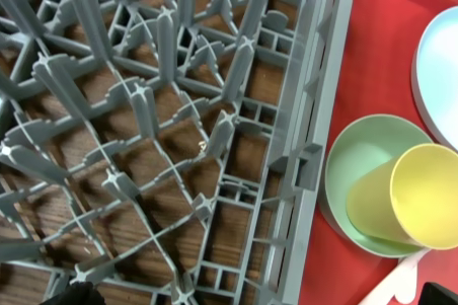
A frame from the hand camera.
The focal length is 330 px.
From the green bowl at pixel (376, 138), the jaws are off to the left as seen in the photo.
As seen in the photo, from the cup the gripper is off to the left.
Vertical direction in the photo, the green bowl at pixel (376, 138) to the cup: down.
